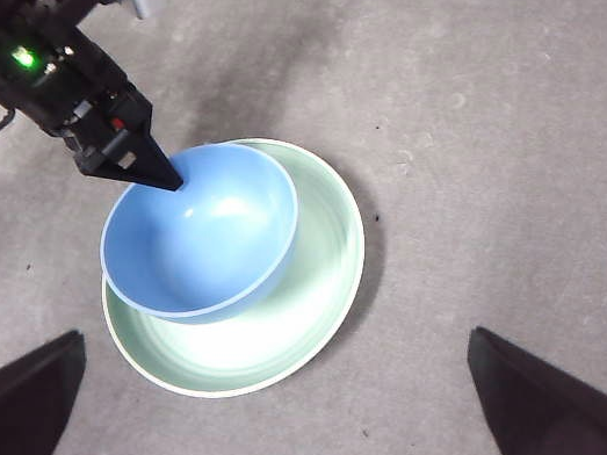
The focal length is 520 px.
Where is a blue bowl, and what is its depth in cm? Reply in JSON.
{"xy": [193, 253], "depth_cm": 39.8}
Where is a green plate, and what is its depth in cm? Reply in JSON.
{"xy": [237, 355], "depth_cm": 36.8}
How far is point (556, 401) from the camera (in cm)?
8.8
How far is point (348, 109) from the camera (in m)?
0.442
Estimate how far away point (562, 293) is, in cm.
33.0
